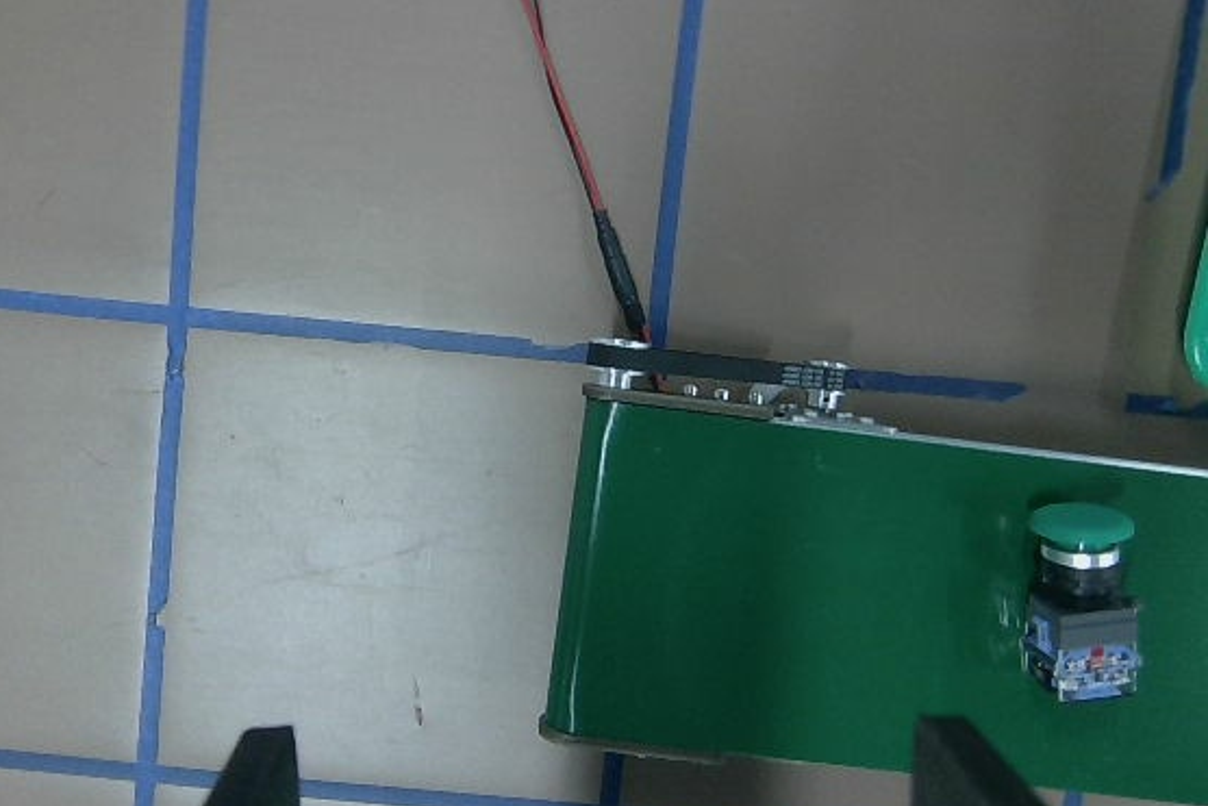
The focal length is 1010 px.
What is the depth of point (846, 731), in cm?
44.4
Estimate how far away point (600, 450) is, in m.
0.434
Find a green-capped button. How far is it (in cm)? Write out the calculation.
Location: (1074, 524)
Endpoints: (1030, 526), (1133, 526)
Span in pixels = 1133 - 1030 = 103 px
Physical span: about 4.3 cm
Depth = focal length * physical span / span in pixels = 1010 * 4.3 / 103 = 42.2 cm
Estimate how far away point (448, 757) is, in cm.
52.1
